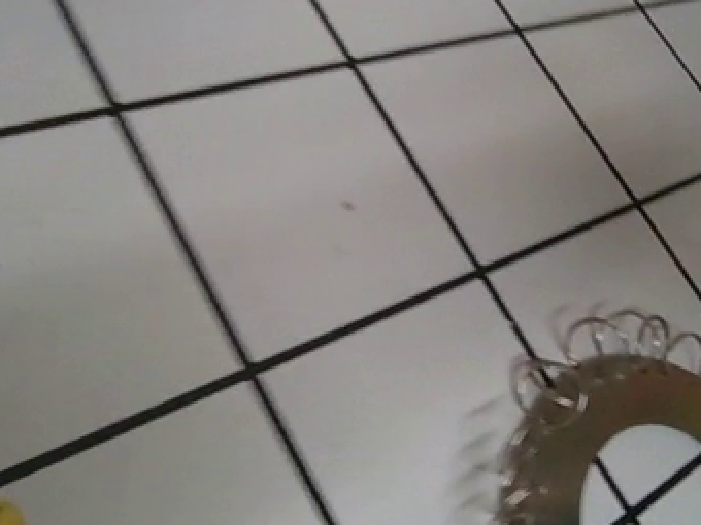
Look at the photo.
Estimate the distance between the camera and the surface at 279,386.
(1) 3.6 centimeters
(2) 6.9 centimeters
(3) 25.1 centimeters
(4) 13.1 centimeters
(3)

Say the depth of the surface at 110,326.
(1) 24.0 centimeters
(2) 44.8 centimeters
(1)

I'm trying to figure out if the surface at 446,196 or the surface at 357,503 is closer to the camera. Which?
(1) the surface at 357,503
(2) the surface at 446,196
(1)

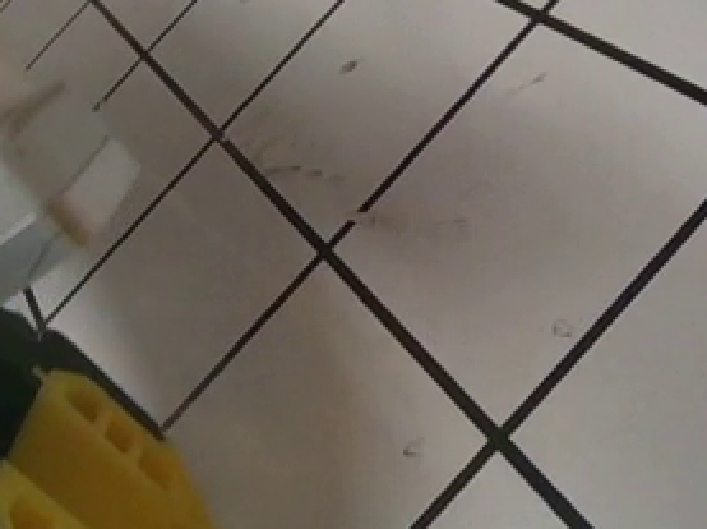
Estimate the distance between the camera and the surface at 8,118.
(1) 24.8 centimeters
(2) 17.0 centimeters
(2)

Say the depth of the surface at 593,407.
(1) 13.3 centimeters
(2) 22.9 centimeters
(3) 7.7 centimeters
(4) 4.5 centimeters
(2)

I'm trying to figure out if the surface at 516,502 or the surface at 453,284 is closer to the camera. Which?
(1) the surface at 453,284
(2) the surface at 516,502
(2)

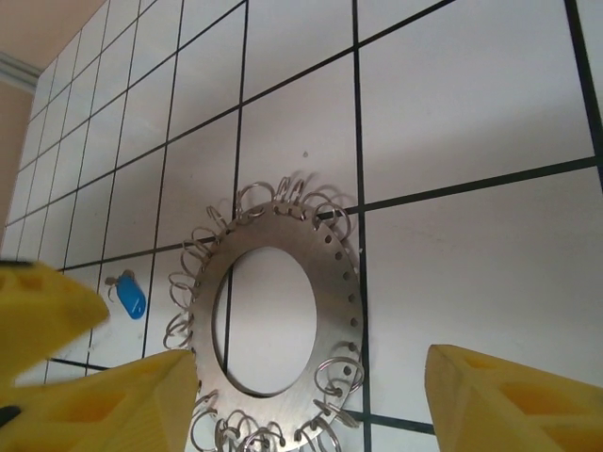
Estimate the distance between the camera and the surface at 40,395.
(1) 6.8 centimeters
(2) 3.4 centimeters
(1)

Say the depth of the surface at 307,208.
(1) 21.7 centimeters
(2) 90.9 centimeters
(3) 44.4 centimeters
(1)

I'm trying to figure out if the surface at 547,363 or the surface at 457,52 is closer to the camera. Which?
(1) the surface at 547,363
(2) the surface at 457,52
(1)

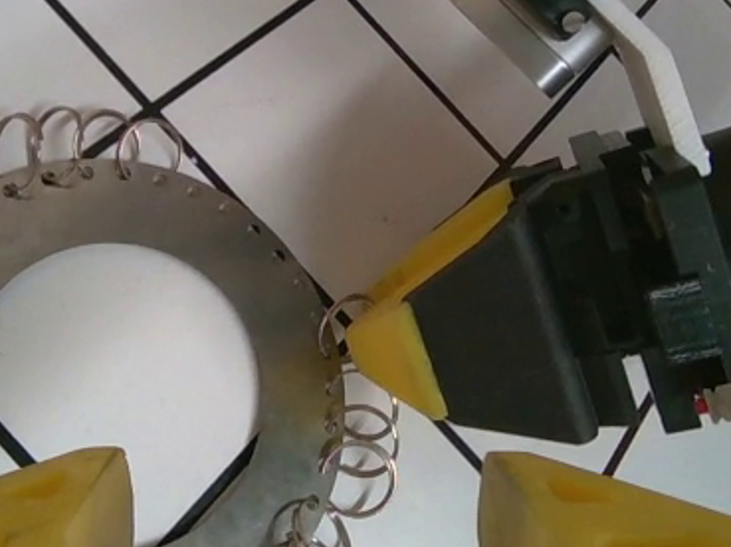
Estimate the distance between the camera and the surface at 575,143.
(1) 6.7 centimeters
(2) 44.1 centimeters
(3) 23.6 centimeters
(4) 12.6 centimeters
(3)

Say the depth of the surface at 474,121.
(1) 31.4 centimeters
(2) 101.2 centimeters
(3) 56.4 centimeters
(1)

I'm trying to figure out if the surface at 282,90 or the surface at 236,528 is closer to the camera. Which?
(1) the surface at 282,90
(2) the surface at 236,528
(2)

